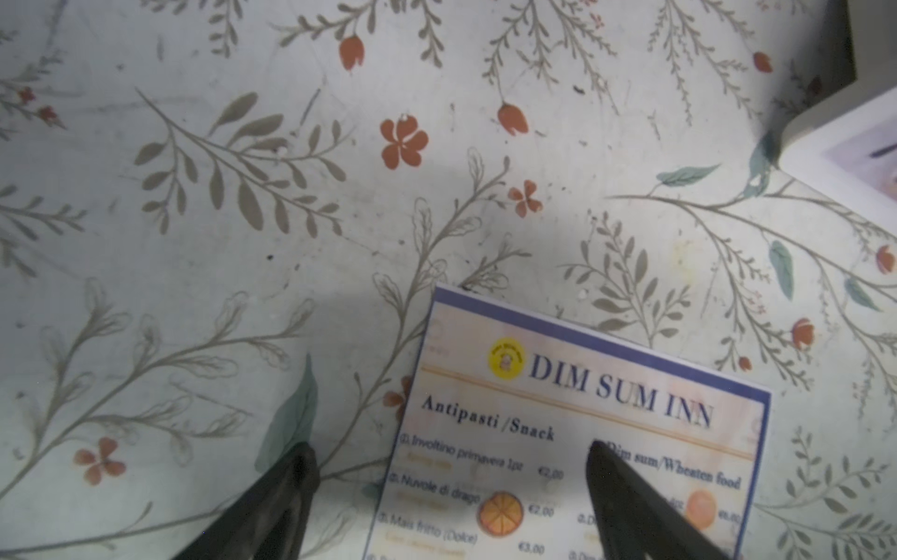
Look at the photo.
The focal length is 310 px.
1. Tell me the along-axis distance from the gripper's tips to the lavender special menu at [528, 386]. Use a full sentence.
Along the gripper's pointing direction, the lavender special menu at [528, 386] lies ahead of the fingertips by 1.9 cm.
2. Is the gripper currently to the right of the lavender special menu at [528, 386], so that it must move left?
No.
